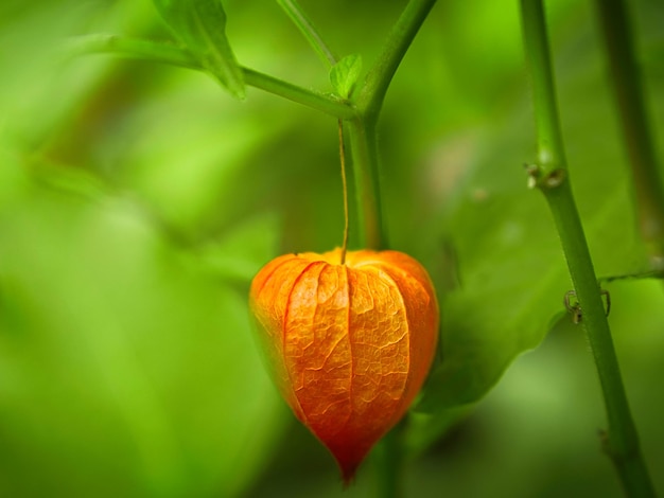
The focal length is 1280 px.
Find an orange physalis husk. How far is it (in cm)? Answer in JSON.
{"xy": [347, 342], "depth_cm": 26.3}
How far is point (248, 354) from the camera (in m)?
0.406
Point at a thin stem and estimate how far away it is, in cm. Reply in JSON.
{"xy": [191, 64], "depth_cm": 27.0}
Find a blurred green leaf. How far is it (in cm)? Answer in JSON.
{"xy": [346, 74], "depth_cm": 26.6}
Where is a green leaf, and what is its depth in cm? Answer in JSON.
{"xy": [525, 244], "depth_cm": 34.9}
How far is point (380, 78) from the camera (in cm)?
26.7
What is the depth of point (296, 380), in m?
0.267
